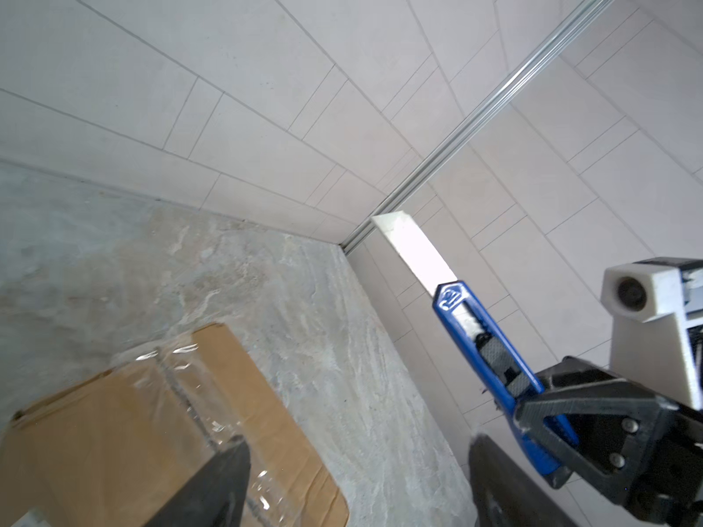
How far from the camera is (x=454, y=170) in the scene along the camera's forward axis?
78.6 cm

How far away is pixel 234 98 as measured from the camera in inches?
18.27

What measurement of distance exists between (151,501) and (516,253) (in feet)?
2.436

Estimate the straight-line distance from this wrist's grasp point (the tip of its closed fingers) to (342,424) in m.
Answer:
0.442

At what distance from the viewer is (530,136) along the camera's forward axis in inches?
26.86

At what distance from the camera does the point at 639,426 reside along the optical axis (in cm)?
16.4

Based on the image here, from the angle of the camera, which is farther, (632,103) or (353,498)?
(632,103)

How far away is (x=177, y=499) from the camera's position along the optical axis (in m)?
0.065

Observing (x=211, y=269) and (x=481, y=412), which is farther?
(x=481, y=412)

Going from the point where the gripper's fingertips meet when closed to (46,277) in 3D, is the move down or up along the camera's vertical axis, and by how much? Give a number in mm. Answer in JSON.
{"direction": "up", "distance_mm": 42}

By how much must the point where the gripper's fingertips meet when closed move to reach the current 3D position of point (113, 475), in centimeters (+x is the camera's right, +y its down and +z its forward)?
(-12.0, 4.2, 5.2)

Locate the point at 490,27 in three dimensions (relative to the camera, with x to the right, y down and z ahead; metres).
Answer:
(0.258, -0.407, 0.564)

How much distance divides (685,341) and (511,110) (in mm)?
685

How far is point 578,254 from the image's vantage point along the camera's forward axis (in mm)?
618

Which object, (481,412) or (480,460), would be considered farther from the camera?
(481,412)

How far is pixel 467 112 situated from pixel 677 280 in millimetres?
660

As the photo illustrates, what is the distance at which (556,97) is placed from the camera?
65.3 cm

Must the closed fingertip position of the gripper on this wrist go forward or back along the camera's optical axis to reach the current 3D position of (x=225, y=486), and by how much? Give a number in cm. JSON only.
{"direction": "back", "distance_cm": 1.8}

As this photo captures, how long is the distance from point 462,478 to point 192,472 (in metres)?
0.666

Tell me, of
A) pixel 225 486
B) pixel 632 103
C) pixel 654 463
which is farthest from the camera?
pixel 632 103

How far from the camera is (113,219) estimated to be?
42.0cm

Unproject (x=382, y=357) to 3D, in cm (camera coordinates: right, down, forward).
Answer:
(7.4, 21.4, 69.5)

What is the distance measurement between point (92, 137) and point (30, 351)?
274mm

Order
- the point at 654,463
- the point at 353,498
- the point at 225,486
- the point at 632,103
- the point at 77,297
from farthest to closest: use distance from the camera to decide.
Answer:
the point at 632,103 > the point at 353,498 > the point at 77,297 > the point at 654,463 > the point at 225,486

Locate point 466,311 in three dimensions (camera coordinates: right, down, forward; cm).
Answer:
(6.8, 2.7, 17.1)

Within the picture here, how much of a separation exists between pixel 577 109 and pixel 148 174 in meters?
0.833

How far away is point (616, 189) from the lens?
0.587 meters
